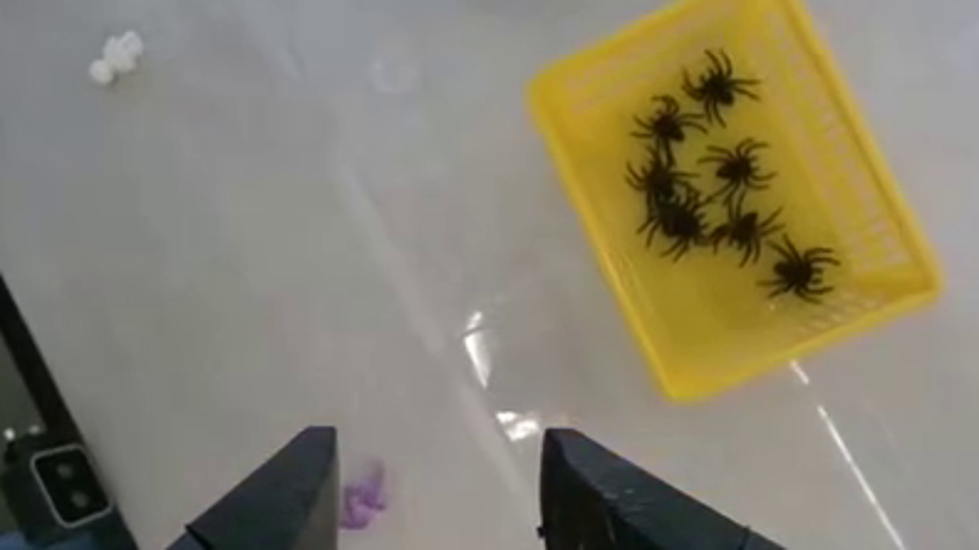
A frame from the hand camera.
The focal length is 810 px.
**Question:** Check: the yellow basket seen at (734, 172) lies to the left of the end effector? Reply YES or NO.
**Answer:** NO.

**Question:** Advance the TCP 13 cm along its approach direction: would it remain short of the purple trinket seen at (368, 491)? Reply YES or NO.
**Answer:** YES.

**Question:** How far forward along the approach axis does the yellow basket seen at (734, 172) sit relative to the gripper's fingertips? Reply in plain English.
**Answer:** Only counting the approach direction, the yellow basket seen at (734, 172) is forward of the fingertip plane by 28.0 cm.

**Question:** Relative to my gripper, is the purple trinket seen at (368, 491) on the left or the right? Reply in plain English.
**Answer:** Relative to the end effector, the purple trinket seen at (368, 491) falls on the left.

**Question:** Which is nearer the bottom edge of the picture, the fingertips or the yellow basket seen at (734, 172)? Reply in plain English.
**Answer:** The fingertips are closer to the bottom edge than the yellow basket seen at (734, 172).

